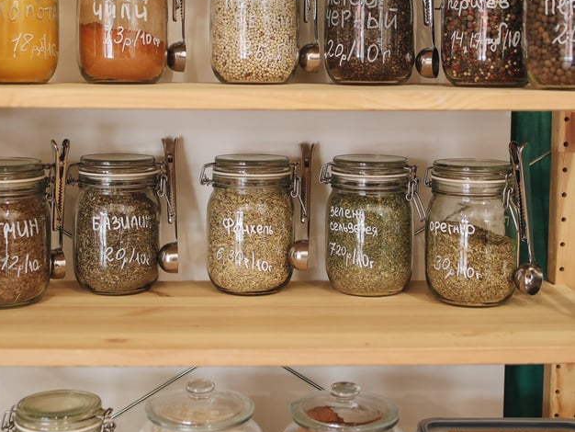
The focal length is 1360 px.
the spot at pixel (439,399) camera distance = 1495 mm
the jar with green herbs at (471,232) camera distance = 1341 mm
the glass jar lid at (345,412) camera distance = 1330 mm
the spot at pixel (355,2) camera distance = 1338 mm
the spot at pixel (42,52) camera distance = 1325 mm
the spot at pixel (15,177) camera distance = 1330 mm
